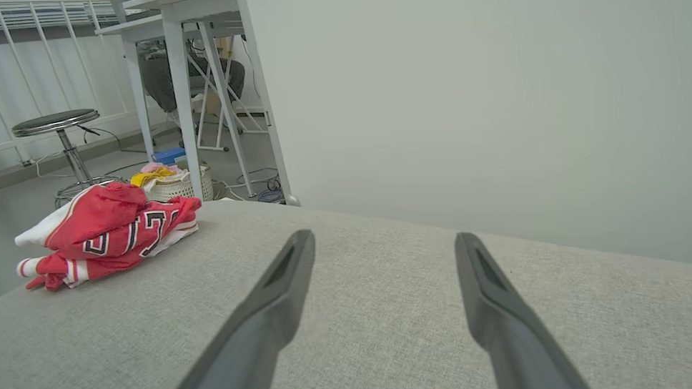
narrower than 6 cm, the garment at column 109, row 239? True or false?

False.

